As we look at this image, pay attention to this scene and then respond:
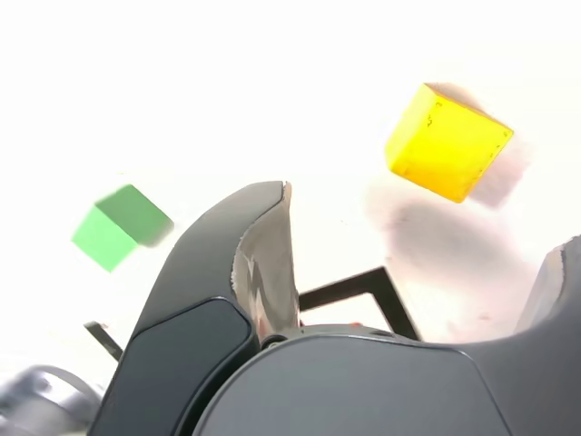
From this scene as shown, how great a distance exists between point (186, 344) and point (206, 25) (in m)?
0.186

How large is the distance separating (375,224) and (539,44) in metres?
0.126

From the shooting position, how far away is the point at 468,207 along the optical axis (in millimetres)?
214

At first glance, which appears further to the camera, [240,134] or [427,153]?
[240,134]

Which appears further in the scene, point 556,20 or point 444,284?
point 444,284

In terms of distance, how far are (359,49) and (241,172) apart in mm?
102

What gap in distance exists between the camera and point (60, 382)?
1.239 feet

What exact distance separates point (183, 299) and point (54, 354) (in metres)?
0.391

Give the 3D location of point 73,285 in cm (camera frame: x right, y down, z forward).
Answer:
(-19.2, 6.0, 31.6)

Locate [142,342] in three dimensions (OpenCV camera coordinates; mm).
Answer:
(-29, 24, 69)

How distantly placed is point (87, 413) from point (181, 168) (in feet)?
1.092

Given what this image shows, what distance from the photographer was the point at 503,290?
23.5 centimetres

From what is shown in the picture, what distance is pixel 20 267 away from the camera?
0.319 meters

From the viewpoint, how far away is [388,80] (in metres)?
0.191

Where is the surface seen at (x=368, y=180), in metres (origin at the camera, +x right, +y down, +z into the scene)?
(0.049, -0.024, 0.219)

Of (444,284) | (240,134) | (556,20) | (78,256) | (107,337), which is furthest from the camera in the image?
(107,337)

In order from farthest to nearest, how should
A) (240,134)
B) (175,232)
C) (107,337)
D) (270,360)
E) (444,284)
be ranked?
(107,337)
(175,232)
(444,284)
(240,134)
(270,360)

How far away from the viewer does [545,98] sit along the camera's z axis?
18.1cm

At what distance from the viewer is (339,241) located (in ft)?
0.793

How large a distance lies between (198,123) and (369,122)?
4.14 inches

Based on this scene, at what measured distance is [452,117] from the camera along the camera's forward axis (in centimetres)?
15.7

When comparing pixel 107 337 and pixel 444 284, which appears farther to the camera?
pixel 107 337

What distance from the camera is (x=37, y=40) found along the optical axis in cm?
21.9
